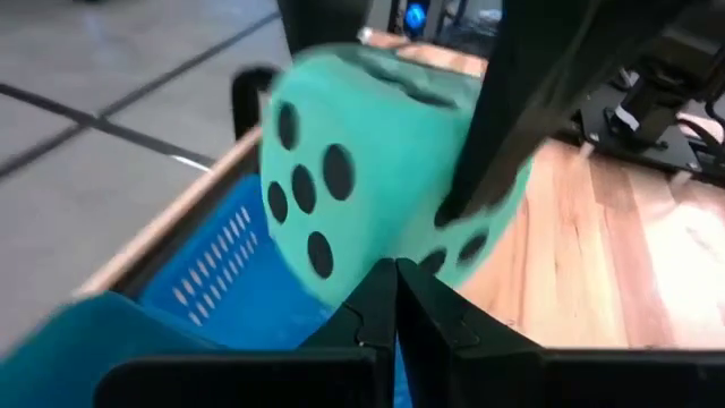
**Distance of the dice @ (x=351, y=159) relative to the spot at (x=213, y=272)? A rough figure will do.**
About 17 cm

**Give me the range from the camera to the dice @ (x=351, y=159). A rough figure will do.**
About 10 cm

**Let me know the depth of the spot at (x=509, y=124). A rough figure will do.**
About 9 cm

